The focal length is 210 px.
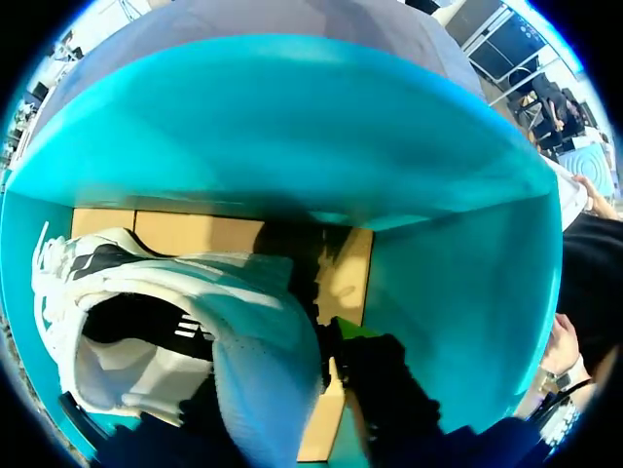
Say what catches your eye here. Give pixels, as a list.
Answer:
- white mesh sneaker [248, 316]
- teal cardboard shoebox [293, 128]

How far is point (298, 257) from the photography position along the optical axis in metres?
0.150

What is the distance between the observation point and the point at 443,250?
0.076m

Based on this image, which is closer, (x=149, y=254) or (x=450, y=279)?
(x=450, y=279)

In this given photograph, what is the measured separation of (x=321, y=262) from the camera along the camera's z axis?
0.152 metres

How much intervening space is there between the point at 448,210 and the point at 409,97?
0.060 meters

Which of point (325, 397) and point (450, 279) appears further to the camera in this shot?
point (325, 397)

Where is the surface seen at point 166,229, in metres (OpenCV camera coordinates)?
(-0.118, -0.007, 0.140)

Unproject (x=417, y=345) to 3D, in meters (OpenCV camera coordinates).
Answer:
(0.053, 0.053, 0.082)

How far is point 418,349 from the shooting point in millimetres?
80

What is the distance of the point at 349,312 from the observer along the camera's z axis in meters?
0.152

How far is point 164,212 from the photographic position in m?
0.139

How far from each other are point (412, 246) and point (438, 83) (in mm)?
94

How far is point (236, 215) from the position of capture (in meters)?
0.138

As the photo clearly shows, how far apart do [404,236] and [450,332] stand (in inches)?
2.49

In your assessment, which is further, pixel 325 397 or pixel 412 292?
pixel 325 397

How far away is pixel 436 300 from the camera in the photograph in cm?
7.6

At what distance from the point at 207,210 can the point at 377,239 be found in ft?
0.401
